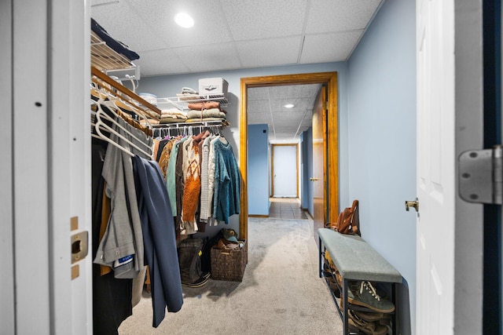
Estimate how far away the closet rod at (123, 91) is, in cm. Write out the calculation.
Edges: (91, 67), (160, 115)
True size: about 40.4 cm
Size in pixels = sqrt((160 - 91)^2 + (115 - 67)^2) = 84 px
Focal length: about 190 px
Depth = focal length * true size / size in pixels = 190 * 40.4 / 84 = 91.4 cm
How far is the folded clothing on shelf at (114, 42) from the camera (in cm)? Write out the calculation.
Edges: (90, 22), (138, 59)
True size: about 29.6 cm
Size in pixels = sqrt((138 - 90)^2 + (59 - 22)^2) = 61 px
Depth = focal length * true size / size in pixels = 190 * 29.6 / 61 = 92.2 cm
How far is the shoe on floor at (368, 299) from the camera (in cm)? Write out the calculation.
Edges: (347, 291), (394, 305)
True size: about 31.5 cm
Size in pixels = sqrt((394 - 347)^2 + (305 - 291)^2) = 49 px
Depth = focal length * true size / size in pixels = 190 * 31.5 / 49 = 122.1 cm
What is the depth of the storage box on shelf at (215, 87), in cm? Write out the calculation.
Edges: (198, 87), (228, 87)
True size: about 33.2 cm
Size in pixels = 228 - 198 = 30 px
Depth = focal length * true size / size in pixels = 190 * 33.2 / 30 = 210.3 cm
